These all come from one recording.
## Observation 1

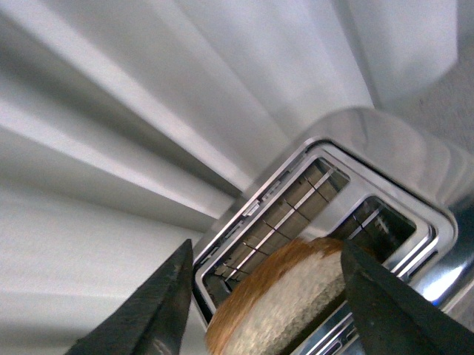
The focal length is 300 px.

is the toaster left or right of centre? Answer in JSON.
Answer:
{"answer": "right"}
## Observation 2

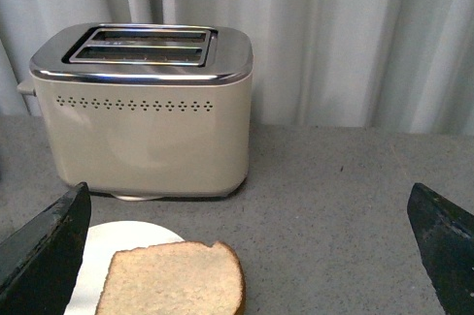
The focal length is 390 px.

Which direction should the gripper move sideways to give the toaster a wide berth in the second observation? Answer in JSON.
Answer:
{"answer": "right"}
